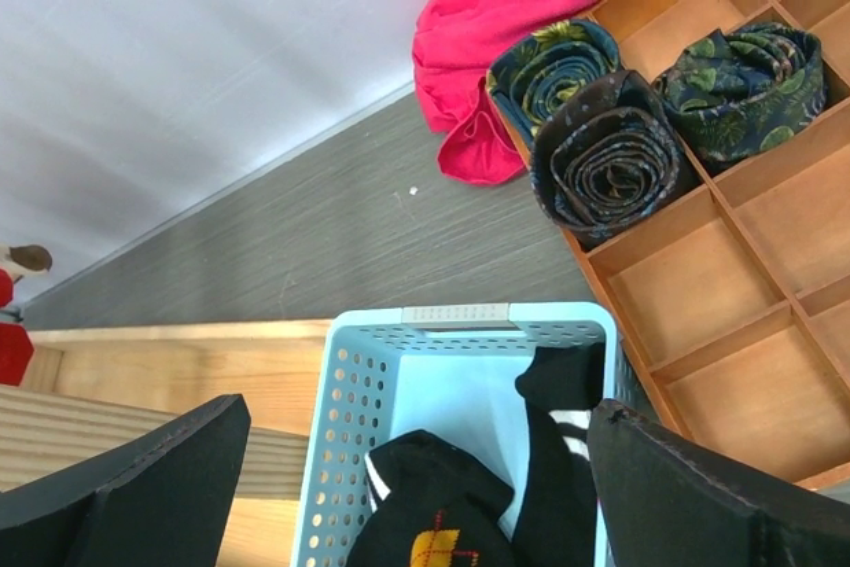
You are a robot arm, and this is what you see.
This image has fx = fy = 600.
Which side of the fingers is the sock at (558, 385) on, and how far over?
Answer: 8.3cm to the right
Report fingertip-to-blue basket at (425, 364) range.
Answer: 32.8cm
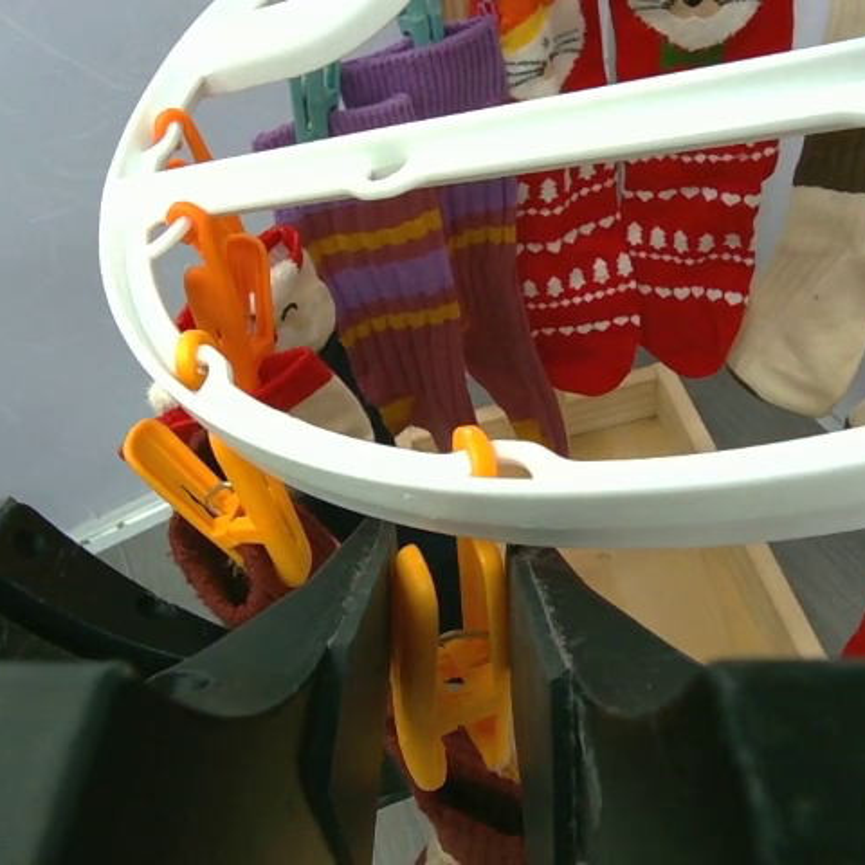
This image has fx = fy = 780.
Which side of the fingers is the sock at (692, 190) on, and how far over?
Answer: 12.1cm to the right
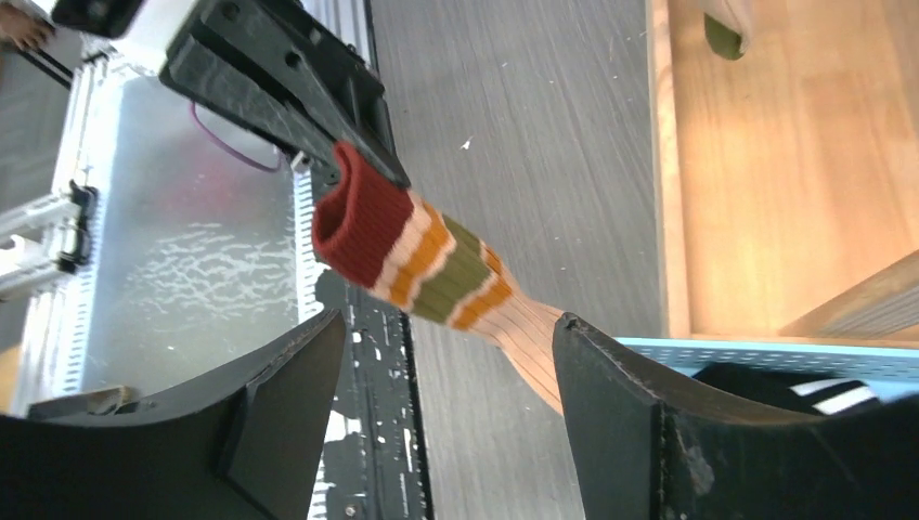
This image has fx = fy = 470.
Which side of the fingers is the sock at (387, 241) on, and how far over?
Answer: 2.7cm to the left
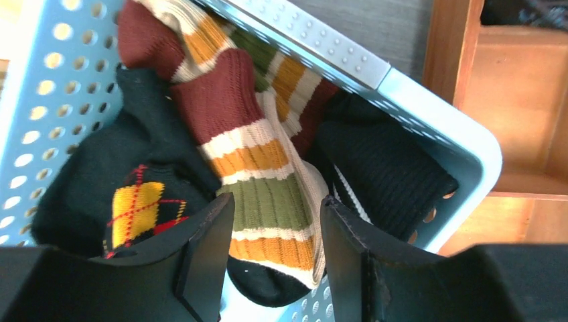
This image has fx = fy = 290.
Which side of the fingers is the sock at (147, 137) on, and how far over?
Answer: 8.4cm to the left
